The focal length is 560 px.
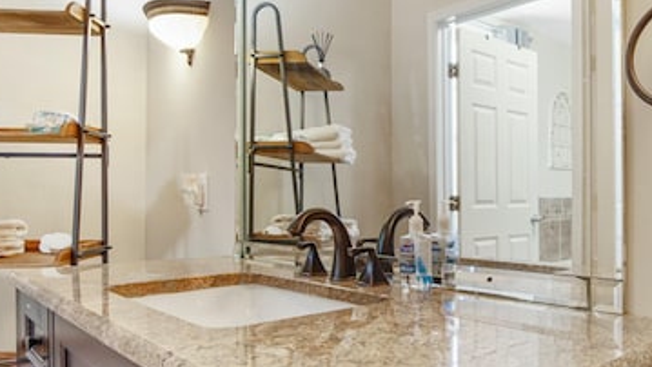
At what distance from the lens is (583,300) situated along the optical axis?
2.80 feet

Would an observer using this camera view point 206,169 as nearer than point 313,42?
No

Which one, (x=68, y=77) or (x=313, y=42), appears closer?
(x=313, y=42)

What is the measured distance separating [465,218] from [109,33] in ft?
6.57

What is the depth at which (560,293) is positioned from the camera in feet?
2.93

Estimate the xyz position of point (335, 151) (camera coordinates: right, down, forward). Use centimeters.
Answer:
(3, -8, 149)

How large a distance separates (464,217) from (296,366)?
0.58 metres

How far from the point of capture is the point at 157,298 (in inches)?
51.5

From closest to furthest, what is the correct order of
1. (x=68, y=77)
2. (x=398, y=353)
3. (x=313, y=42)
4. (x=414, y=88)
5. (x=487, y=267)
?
(x=398, y=353), (x=487, y=267), (x=414, y=88), (x=313, y=42), (x=68, y=77)

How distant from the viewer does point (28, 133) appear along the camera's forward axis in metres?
1.96

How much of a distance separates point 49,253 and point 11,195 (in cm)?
51

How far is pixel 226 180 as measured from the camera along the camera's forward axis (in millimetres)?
2055

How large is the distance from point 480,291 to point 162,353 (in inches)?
22.8

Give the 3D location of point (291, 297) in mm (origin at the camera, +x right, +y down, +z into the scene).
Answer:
(-73, 258, 1286)

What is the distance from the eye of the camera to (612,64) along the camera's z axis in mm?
825

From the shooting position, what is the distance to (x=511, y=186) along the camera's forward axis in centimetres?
100

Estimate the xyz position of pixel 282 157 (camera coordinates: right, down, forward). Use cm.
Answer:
(-12, -8, 170)

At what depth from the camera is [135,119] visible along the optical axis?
2.64 metres

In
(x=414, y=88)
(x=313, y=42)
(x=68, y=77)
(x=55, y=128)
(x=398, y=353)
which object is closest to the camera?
(x=398, y=353)

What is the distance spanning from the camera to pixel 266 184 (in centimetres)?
176

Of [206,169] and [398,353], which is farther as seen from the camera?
[206,169]

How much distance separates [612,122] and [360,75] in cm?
71

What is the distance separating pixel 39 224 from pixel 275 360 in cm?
205
